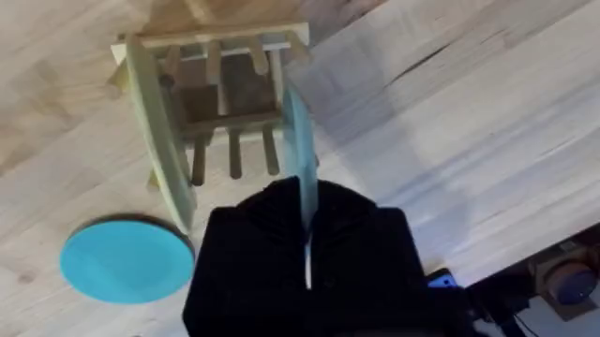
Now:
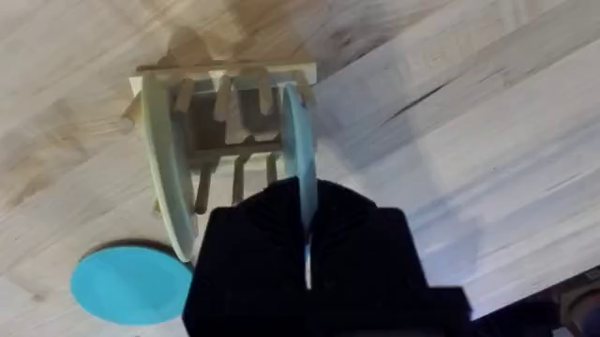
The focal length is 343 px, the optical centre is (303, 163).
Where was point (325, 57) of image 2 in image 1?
[325, 17]
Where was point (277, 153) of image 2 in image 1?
[273, 121]
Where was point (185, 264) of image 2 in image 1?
[183, 239]
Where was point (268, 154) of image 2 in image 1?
[264, 123]
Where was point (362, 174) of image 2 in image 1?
[361, 141]
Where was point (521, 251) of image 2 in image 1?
[514, 217]
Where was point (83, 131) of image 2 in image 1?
[68, 96]
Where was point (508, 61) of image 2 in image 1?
[510, 20]
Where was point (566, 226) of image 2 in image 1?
[557, 191]
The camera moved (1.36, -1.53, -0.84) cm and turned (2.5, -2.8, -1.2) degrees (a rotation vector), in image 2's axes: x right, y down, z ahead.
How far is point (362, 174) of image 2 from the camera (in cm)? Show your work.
Match in image 1: (361, 141)
Lens distortion: small
With the camera's turn undone = (361, 141) rotated by (-2.5, 2.8, 1.2) degrees = (379, 157)
Disparity in x = 379 − 362 = 17 px
Pixels from centre = 379 − 303 = 76 px
Depth = (focal length × move right − pixels from centre × move ahead) / disparity = (343 × 1.36 − 76 × (-0.84)) / 17 = (466.48 − (-63.84)) / 17 = 530.32 / 17 = 31.2 cm
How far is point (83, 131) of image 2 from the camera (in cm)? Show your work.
Match in image 1: (68, 96)
Lens distortion: small
With the camera's turn undone = (68, 96) rotated by (-2.5, 2.8, 1.2) degrees = (95, 109)
Disparity in y = 109 − 131 = -22 px
Pixels from centre = 109 − 163 = -54 px
Depth = (focal length × move down − pixels from centre × move ahead) / disparity = (343 × (-1.53) − (-54) × (-0.84)) / (-22) = (-524.79 − 45.36) / (-22) = -570.15 / (-22) = 25.9 cm
